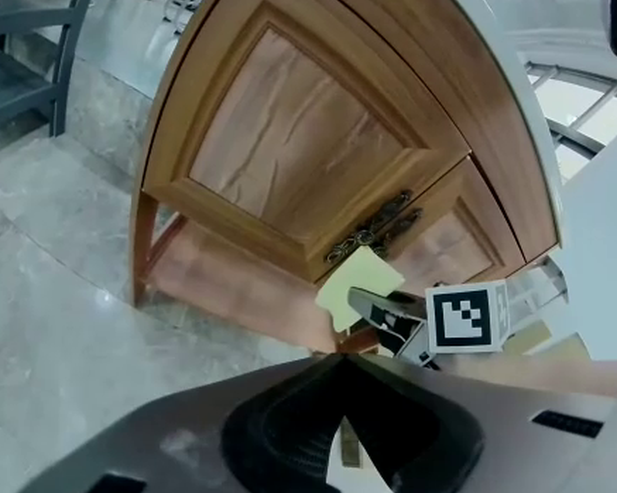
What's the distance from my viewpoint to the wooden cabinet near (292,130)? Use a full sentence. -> From the look of it, the wooden cabinet near (292,130) is 0.193 meters from the camera.
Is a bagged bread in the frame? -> nope
